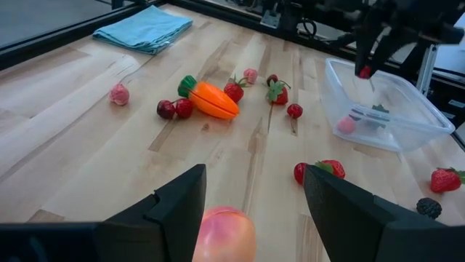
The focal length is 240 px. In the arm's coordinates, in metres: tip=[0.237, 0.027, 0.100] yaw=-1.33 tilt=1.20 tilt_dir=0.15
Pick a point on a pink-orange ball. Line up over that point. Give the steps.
Pink-orange ball: at (224, 232)
Spot straight below the gripper: (218, 258)
Gap right in the image: about 0.002 m
Gap up in the image: about 0.017 m
Image right, in the arm's axes = (cos(yaw), sin(yaw)) = (cos(-1.33), sin(-1.33)) = (0.238, -0.971)
Image up, in the arm's axes = (-sin(yaw), cos(yaw)) = (0.971, 0.238)
Move = gap right * image right + gap up * image up = 0.002 * (0.238, -0.971) + 0.017 * (0.971, 0.238) = (0.017, 0.002) m
New position = tip + move = (0.237, 0.027) + (0.017, 0.002) = (0.254, 0.029) m
Length of the move = sqrt(0.017^2 + 0.002^2) = 0.017 m
Lined up to begin with (within 0.02 m)? 0.017 < 0.02, so yes
